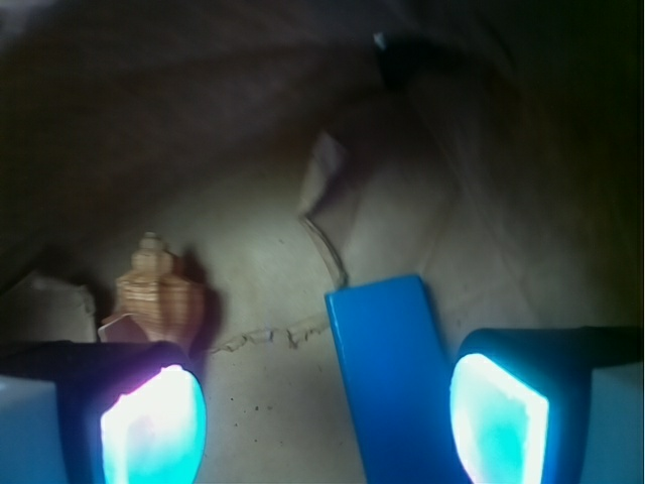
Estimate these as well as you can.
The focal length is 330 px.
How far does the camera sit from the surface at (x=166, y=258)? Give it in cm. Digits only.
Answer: 11.8
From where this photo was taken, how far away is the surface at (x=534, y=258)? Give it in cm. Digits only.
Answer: 10.6
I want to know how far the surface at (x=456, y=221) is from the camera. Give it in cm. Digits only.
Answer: 11.4
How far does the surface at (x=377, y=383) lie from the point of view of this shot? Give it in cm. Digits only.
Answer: 10.7
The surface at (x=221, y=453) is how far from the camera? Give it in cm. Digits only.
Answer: 12.0
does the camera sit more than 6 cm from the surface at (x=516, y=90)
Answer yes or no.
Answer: Yes
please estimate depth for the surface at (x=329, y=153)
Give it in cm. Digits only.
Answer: 10.1
